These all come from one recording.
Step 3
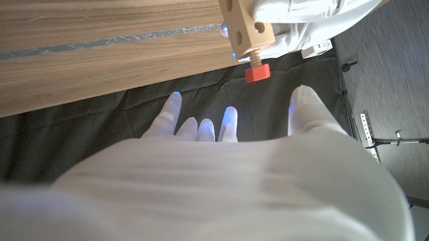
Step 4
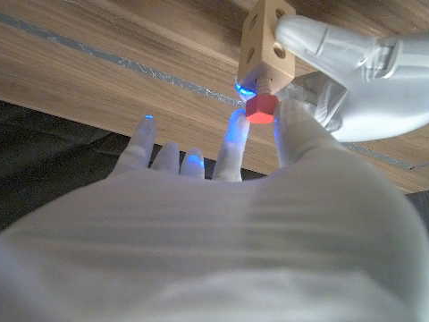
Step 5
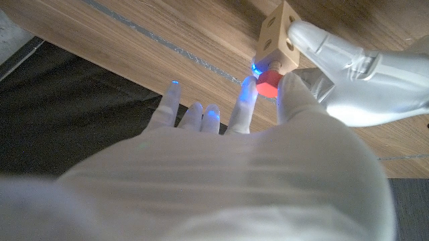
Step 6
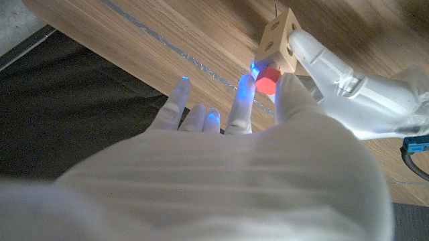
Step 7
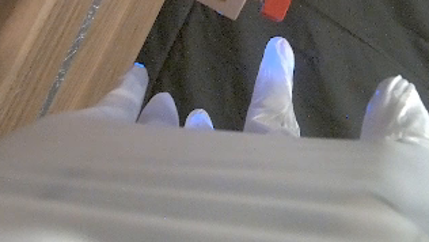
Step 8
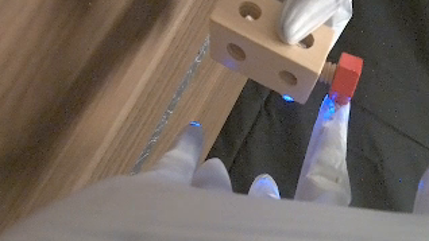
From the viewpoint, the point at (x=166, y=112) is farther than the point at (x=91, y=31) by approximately 14.9cm.
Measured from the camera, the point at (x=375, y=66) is 62.4cm away.
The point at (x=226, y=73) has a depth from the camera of 50.4cm.
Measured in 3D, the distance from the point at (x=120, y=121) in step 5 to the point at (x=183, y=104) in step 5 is 22.1cm.
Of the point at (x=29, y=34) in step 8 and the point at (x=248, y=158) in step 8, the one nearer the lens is the point at (x=29, y=34) in step 8.
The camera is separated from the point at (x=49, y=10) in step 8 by 19.6cm.
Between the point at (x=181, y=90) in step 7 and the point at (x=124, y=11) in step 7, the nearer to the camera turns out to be the point at (x=124, y=11) in step 7.
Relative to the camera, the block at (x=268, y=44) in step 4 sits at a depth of 15.5cm.
